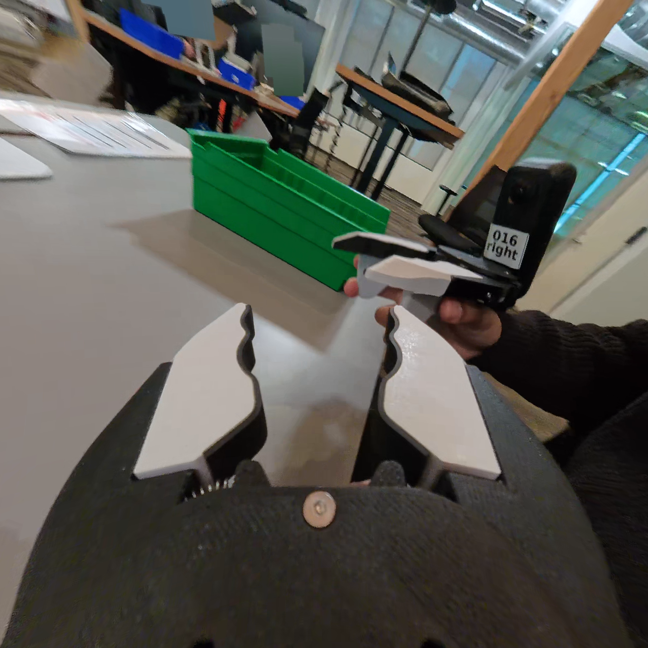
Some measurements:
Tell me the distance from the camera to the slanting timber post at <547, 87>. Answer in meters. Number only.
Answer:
2.04
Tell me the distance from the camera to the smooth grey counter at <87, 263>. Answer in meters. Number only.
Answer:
0.26
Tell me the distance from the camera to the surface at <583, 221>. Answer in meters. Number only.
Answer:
3.09
